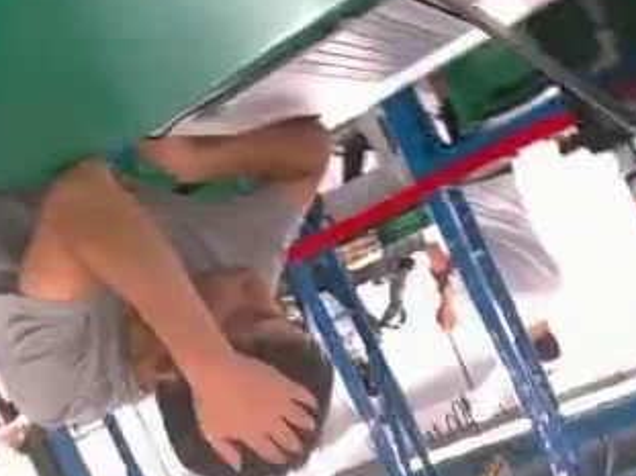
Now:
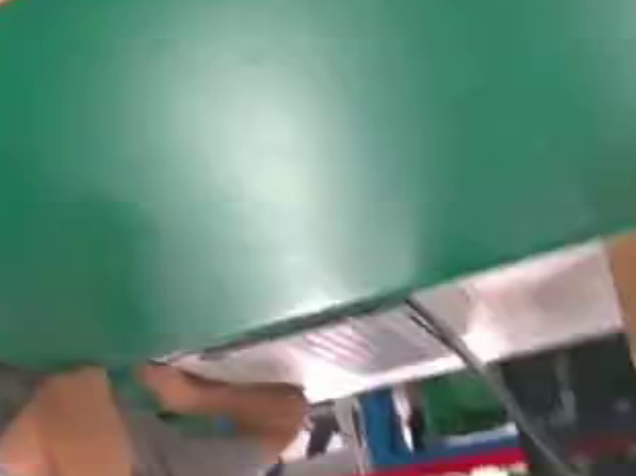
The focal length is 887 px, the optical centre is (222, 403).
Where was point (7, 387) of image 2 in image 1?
[9, 211]
